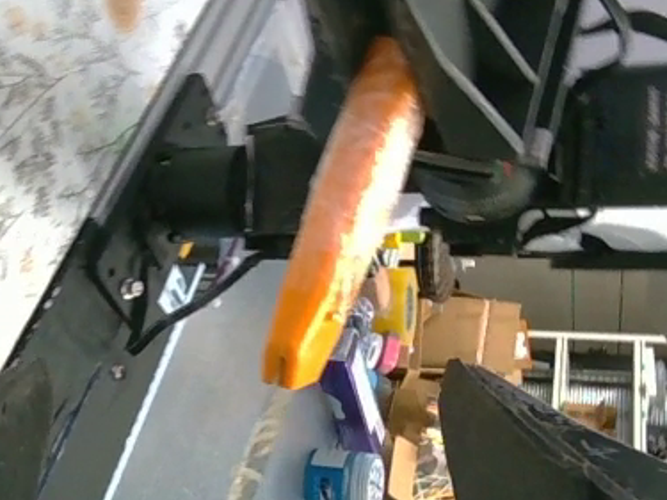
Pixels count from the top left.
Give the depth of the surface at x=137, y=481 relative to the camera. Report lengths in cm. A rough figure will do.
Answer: 50 cm
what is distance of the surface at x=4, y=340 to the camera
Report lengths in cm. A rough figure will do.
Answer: 39 cm
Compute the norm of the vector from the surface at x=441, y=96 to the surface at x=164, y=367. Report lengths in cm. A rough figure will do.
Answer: 40 cm
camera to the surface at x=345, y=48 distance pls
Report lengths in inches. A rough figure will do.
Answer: 7 in
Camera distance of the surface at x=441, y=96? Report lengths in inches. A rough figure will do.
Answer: 7 in
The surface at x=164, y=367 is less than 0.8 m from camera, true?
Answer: Yes
